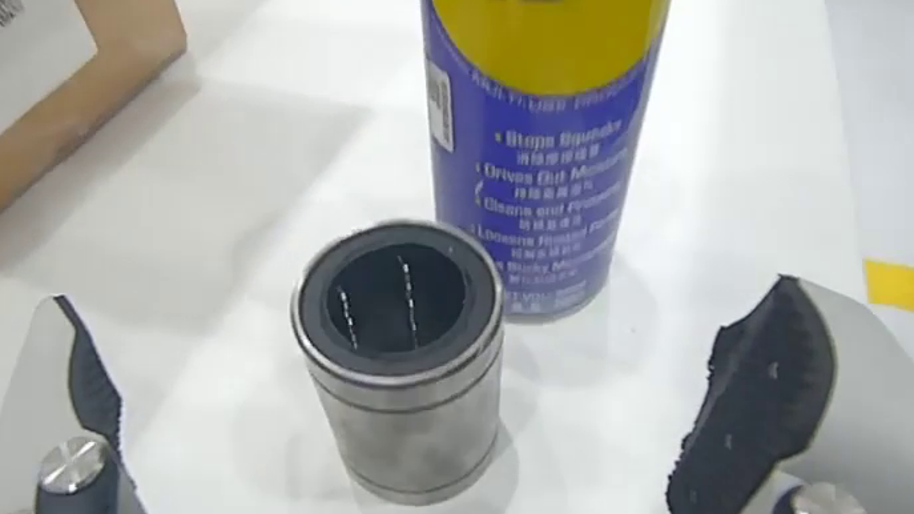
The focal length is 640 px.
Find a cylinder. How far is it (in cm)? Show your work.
Pixel: (398, 309)
Edge pixels: (397, 223), (397, 500)
Size in pixels = 500 - 223 = 277 px
Actual size ~ 8.0 cm
Depth = focal length * actual size / size in pixels = 640 * 8.0 / 277 = 18.5 cm
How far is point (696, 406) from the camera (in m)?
0.20
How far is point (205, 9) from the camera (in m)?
0.42
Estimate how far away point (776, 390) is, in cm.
8.3
